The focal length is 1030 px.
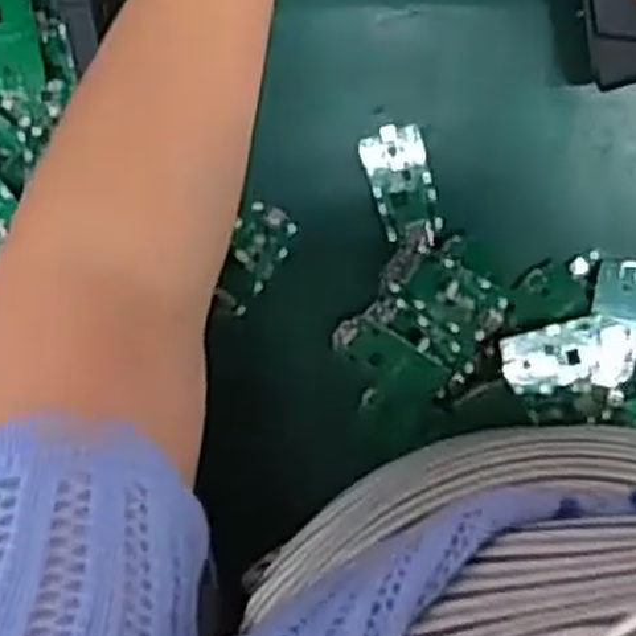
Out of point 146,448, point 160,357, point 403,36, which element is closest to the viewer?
point 146,448

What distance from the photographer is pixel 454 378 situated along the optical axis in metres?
0.55

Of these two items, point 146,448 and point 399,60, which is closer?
point 146,448

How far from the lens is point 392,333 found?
550 millimetres

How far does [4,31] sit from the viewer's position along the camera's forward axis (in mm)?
462

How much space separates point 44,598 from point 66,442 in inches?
1.73

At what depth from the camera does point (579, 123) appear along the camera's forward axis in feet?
1.75

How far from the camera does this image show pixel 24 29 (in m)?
0.46

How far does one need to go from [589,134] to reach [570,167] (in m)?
0.02

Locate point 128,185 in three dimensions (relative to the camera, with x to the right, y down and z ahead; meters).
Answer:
(-0.063, -0.044, 0.334)

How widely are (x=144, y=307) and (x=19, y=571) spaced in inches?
4.15

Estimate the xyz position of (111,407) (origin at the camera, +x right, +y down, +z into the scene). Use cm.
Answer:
(-6.1, 2.6, 30.8)

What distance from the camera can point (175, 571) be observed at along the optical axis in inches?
10.63

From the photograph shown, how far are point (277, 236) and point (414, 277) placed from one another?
75 millimetres

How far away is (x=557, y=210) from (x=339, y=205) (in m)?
0.12

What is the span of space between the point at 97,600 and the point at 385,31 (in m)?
0.35

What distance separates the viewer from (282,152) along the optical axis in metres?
0.52

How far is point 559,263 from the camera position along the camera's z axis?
0.55 metres

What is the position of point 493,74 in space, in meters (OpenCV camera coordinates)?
(0.091, -0.126, 0.523)

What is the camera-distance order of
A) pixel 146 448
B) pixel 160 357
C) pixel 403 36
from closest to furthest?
pixel 146 448, pixel 160 357, pixel 403 36

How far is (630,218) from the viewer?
0.55 m
